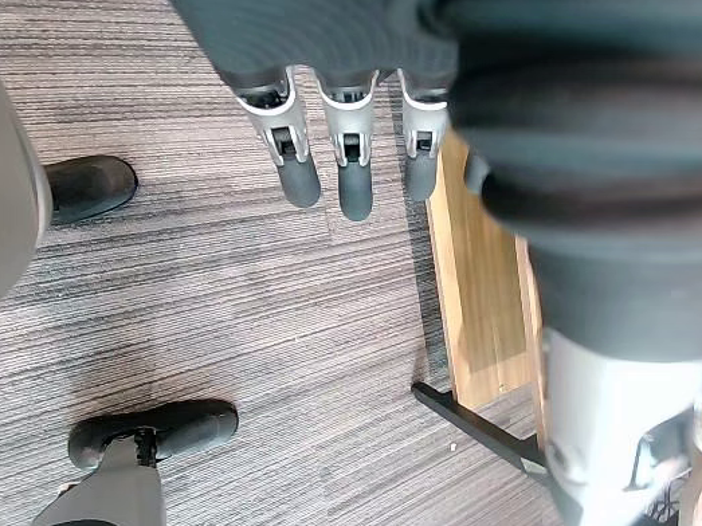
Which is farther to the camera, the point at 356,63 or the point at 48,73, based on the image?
the point at 48,73

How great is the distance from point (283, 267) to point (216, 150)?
0.594ft

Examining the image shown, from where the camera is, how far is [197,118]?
0.542 meters

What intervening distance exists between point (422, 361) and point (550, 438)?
672 millimetres

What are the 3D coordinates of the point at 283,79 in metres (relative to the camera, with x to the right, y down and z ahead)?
(-0.016, -0.045, 0.101)

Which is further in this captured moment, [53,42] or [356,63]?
[53,42]

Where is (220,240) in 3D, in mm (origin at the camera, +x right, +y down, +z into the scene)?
(-175, -30, 567)

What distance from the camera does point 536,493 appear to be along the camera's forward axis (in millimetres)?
868

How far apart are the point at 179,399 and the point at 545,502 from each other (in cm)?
81.7

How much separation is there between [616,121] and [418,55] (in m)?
0.042

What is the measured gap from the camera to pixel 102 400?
0.532 meters

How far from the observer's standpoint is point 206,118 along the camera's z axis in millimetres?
546

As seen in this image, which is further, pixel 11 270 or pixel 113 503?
pixel 113 503

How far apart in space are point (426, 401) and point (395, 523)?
0.798ft

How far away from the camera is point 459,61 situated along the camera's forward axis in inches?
2.37

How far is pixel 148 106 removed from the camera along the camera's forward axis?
20.45 inches

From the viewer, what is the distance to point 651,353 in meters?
0.053

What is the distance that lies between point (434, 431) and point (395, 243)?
1.179 ft

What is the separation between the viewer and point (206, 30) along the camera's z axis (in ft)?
0.240

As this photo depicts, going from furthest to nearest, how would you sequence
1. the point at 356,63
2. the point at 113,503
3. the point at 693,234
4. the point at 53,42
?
the point at 53,42
the point at 113,503
the point at 356,63
the point at 693,234

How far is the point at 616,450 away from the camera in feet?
0.201

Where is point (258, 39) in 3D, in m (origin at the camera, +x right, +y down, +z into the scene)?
(-0.016, -0.040, 0.074)

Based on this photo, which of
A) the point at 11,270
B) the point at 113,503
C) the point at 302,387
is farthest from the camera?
the point at 302,387
